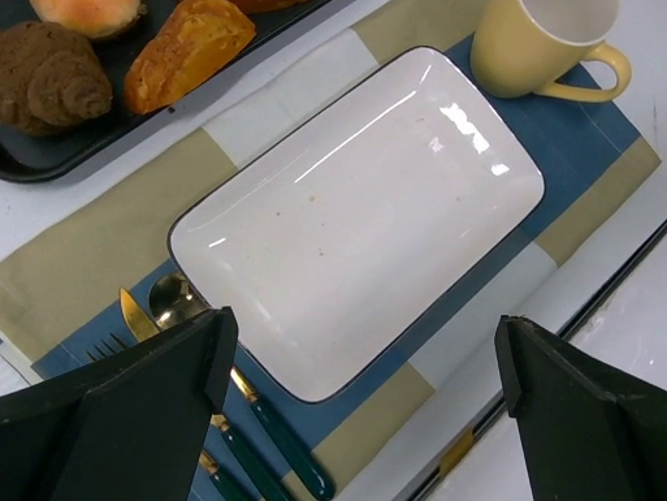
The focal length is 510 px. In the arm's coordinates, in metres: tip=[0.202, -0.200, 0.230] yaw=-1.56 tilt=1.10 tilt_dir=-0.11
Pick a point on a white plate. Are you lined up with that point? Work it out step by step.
White plate: pixel (329, 243)
Going straight down, the gripper lands at: (305, 352)
Gap right in the image ≈ 0.014 m
Gap up in the image ≈ 0.077 m
Image right, in the arm's axes = (cos(yaw), sin(yaw)) = (cos(-1.56), sin(-1.56)) = (0.011, -1.000)
Image up, in the arm's axes = (-sin(yaw), cos(yaw)) = (1.000, 0.011)
Move = gap right * image right + gap up * image up = 0.014 * (0.011, -1.000) + 0.077 * (1.000, 0.011) = (0.077, -0.013) m
Target = tip + move = (0.202, -0.200) + (0.077, -0.013) = (0.279, -0.213) m
Distance to move = sqrt(0.077^2 + (-0.013)^2) = 0.078 m
Lined up (within 0.02 m)? 0.078 >= 0.02, so no
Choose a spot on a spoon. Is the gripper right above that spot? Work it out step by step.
Spoon: pixel (173, 299)
Going straight down, the gripper lands at: (305, 352)
Gap right in the image ≈ -0.087 m
Gap up in the image ≈ 0.032 m
Image right, in the arm's axes = (cos(yaw), sin(yaw)) = (cos(-1.56), sin(-1.56)) = (0.011, -1.000)
Image up, in the arm's axes = (-sin(yaw), cos(yaw)) = (1.000, 0.011)
Move = gap right * image right + gap up * image up = -0.087 * (0.011, -1.000) + 0.032 * (1.000, 0.011) = (0.031, 0.087) m
Target = tip + move = (0.202, -0.200) + (0.031, 0.087) = (0.233, -0.113) m
Distance to move = sqrt(0.031^2 + 0.087^2) = 0.092 m
Lined up (within 0.02 m)? 0.092 >= 0.02, so no
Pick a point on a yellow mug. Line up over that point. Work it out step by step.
Yellow mug: pixel (549, 16)
Going straight down, the gripper lands at: (305, 352)
Gap right in the image ≈ 0.169 m
Gap up in the image ≈ 0.252 m
Image right, in the arm's axes = (cos(yaw), sin(yaw)) = (cos(-1.56), sin(-1.56)) = (0.011, -1.000)
Image up, in the arm's axes = (-sin(yaw), cos(yaw)) = (1.000, 0.011)
Move = gap right * image right + gap up * image up = 0.169 * (0.011, -1.000) + 0.252 * (1.000, 0.011) = (0.254, -0.166) m
Target = tip + move = (0.202, -0.200) + (0.254, -0.166) = (0.456, -0.366) m
Distance to move = sqrt(0.254^2 + (-0.166)^2) = 0.303 m
Lined up before the move (within 0.02 m)? 0.303 >= 0.02, so no
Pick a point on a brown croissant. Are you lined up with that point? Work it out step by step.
Brown croissant: pixel (40, 81)
Going straight down, the gripper lands at: (305, 352)
Gap right in the image ≈ -0.162 m
Gap up in the image ≈ 0.150 m
Image right, in the arm's axes = (cos(yaw), sin(yaw)) = (cos(-1.56), sin(-1.56)) = (0.011, -1.000)
Image up, in the arm's axes = (-sin(yaw), cos(yaw)) = (1.000, 0.011)
Move = gap right * image right + gap up * image up = -0.162 * (0.011, -1.000) + 0.150 * (1.000, 0.011) = (0.148, 0.164) m
Target = tip + move = (0.202, -0.200) + (0.148, 0.164) = (0.350, -0.036) m
Distance to move = sqrt(0.148^2 + 0.164^2) = 0.221 m
Lined up (within 0.02 m)? 0.221 >= 0.02, so no
